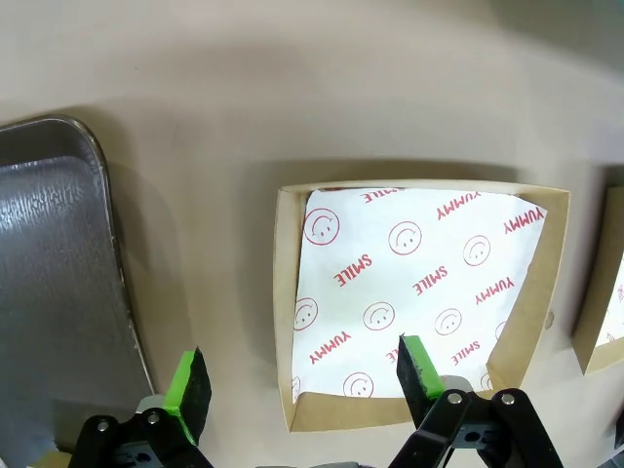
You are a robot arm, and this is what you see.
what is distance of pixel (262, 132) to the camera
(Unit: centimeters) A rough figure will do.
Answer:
15
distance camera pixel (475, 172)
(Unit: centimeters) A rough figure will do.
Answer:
17
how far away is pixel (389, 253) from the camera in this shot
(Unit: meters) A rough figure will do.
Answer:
0.17
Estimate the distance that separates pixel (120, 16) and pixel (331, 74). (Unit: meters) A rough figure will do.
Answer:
0.11
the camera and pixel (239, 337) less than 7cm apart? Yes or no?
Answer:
no
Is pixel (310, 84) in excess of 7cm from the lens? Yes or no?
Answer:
yes
